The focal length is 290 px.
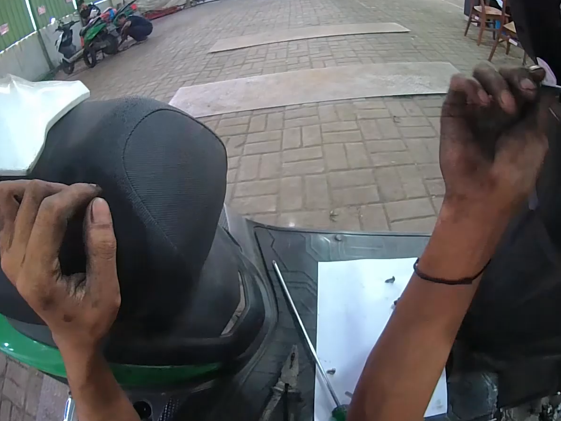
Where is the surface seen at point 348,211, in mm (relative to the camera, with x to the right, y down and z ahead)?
(269, 5, 1143)

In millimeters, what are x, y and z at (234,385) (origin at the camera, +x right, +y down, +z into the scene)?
(-70, 272, 386)

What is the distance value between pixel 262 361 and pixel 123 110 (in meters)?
0.395

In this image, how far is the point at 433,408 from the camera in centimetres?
31.5

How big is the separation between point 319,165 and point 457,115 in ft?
3.872

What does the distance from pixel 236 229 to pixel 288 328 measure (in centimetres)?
22.9

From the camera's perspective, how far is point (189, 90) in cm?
222.6

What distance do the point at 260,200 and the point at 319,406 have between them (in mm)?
965

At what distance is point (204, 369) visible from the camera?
36.6 centimetres

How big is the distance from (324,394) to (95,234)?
386 mm

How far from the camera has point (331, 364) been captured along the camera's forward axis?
0.405 meters

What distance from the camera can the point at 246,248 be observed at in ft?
1.839

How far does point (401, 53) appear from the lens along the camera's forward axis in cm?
225.2

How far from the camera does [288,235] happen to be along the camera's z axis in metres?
0.588

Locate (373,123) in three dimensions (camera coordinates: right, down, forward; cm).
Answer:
(51.8, -47.9, 151.4)

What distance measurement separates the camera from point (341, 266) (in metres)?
0.525

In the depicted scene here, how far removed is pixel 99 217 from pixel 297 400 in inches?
14.50

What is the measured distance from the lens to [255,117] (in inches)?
69.29
